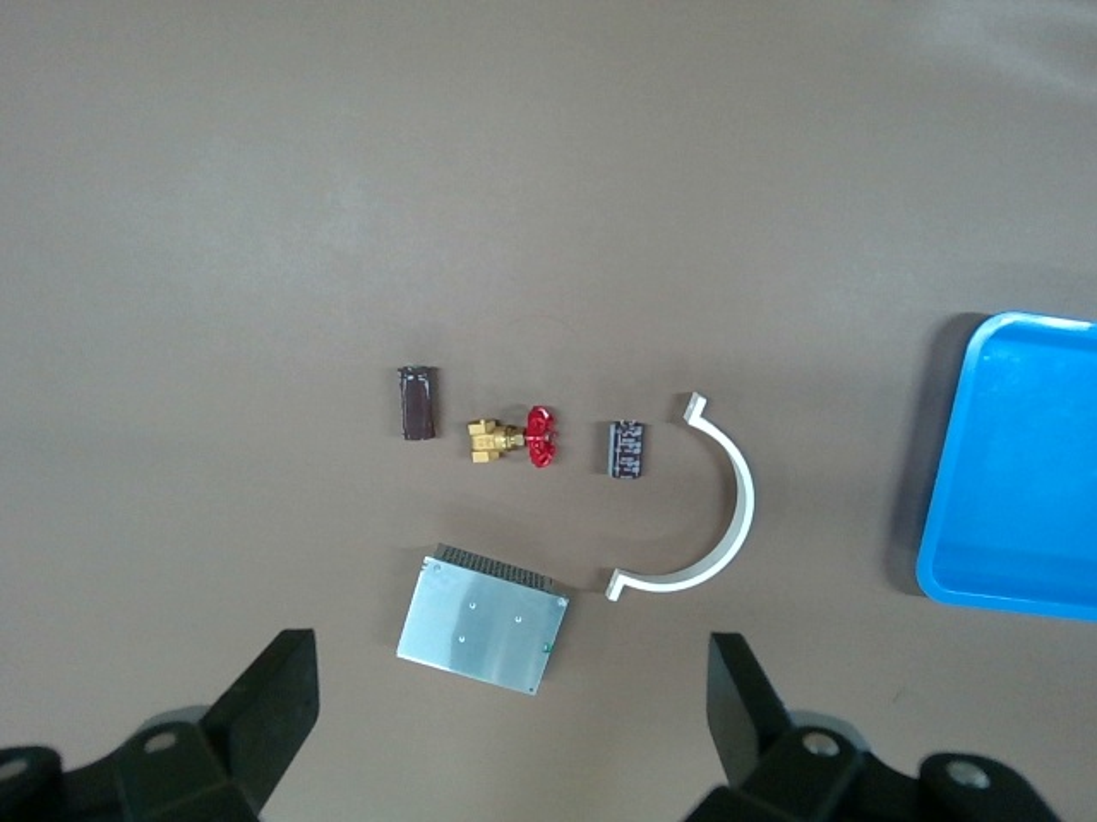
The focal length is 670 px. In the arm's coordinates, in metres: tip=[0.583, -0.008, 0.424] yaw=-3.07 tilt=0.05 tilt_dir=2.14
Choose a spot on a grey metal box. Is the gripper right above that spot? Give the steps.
Grey metal box: at (482, 617)
Spot straight below the gripper: (531, 434)
Error right in the picture ~ -0.047 m
Error up in the picture ~ -0.162 m
Picture right, in the arm's axes = (cos(yaw), sin(yaw)) = (cos(-3.07), sin(-3.07)) = (-0.997, -0.072)
Picture up, in the arm's axes = (-sin(yaw), cos(yaw)) = (0.072, -0.997)
Move = error right * picture right + error up * picture up = -0.047 * (-0.997, -0.072) + (-0.162) * (0.072, -0.997) = (0.035, 0.165) m
Goal = tip + move = (0.583, -0.008) + (0.035, 0.165) = (0.618, 0.157) m
Distance to move = sqrt(0.035**2 + 0.165**2) = 0.169 m
Lined up (within 0.02 m)? 0.169 >= 0.02, so no
